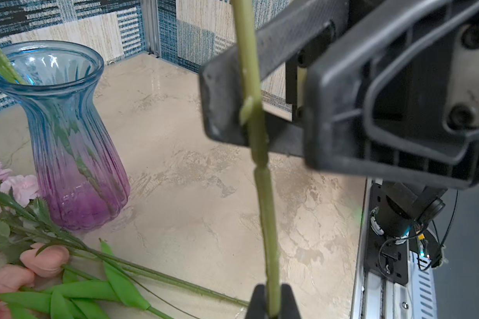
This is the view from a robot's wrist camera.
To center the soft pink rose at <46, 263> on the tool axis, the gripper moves 10.7 in to the left and 6.4 in down.
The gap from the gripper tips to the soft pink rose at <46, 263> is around 13.9 in.
